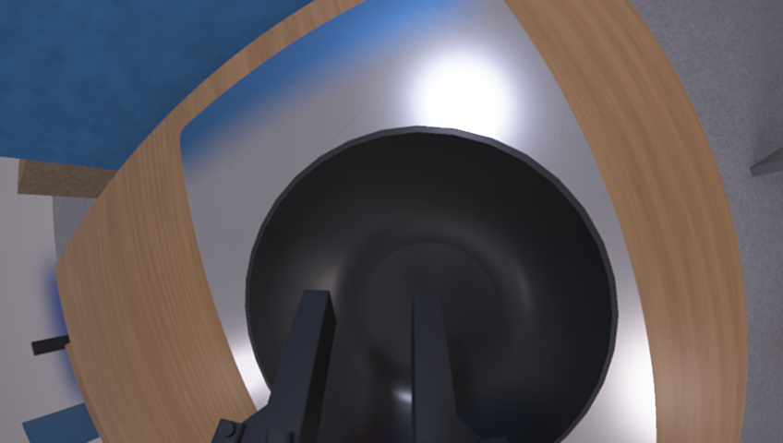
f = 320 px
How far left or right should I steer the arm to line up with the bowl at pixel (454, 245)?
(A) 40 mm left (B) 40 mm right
B
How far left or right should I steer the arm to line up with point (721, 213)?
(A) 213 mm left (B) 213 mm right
B
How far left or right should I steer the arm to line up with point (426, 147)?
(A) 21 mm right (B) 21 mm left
A
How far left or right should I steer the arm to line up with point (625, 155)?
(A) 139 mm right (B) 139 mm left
A
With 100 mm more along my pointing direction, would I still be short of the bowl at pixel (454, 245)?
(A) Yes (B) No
B
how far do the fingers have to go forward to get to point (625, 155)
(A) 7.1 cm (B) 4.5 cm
A
